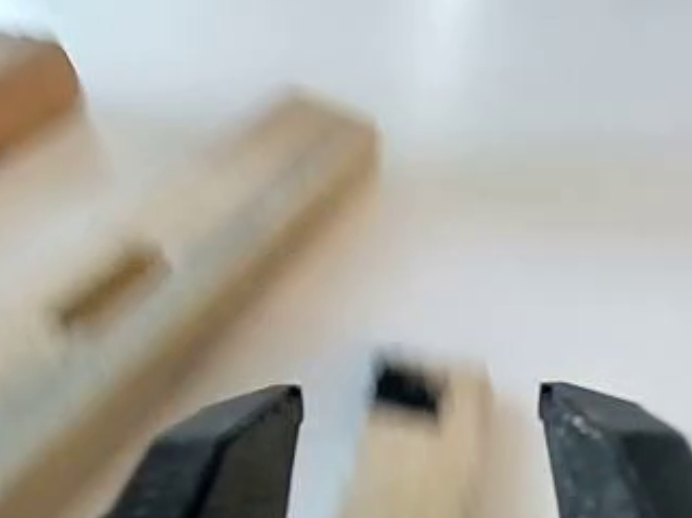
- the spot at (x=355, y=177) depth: 202 millimeters
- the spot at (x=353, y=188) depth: 203 millimeters
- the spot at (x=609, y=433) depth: 71 millimeters
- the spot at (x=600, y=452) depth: 70 millimeters
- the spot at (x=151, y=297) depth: 140 millimeters
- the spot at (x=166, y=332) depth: 133 millimeters
